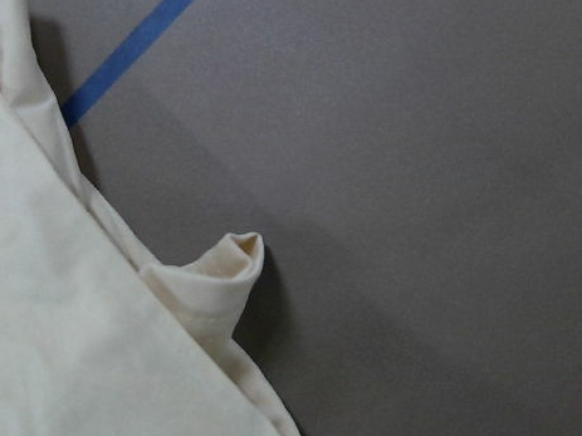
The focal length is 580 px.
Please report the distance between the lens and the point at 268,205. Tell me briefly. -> The depth is 20.1 cm.
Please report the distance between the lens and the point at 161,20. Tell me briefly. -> The depth is 21.9 cm.
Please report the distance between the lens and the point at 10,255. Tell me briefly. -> The depth is 20.2 cm.
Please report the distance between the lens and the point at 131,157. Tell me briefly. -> The depth is 21.4 cm.
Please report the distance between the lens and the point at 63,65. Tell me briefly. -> The depth is 22.5 cm.
